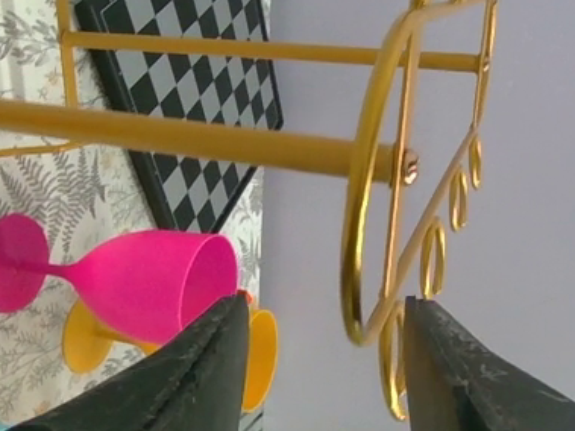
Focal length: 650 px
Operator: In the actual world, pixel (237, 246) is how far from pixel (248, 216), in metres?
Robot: 0.051 m
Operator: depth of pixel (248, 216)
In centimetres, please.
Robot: 91.7 cm
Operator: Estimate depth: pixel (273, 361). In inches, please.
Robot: 22.7 in
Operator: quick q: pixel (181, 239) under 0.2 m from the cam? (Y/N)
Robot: N
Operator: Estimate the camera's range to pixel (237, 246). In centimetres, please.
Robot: 89.0 cm
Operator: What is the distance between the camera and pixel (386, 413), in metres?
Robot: 0.964 m
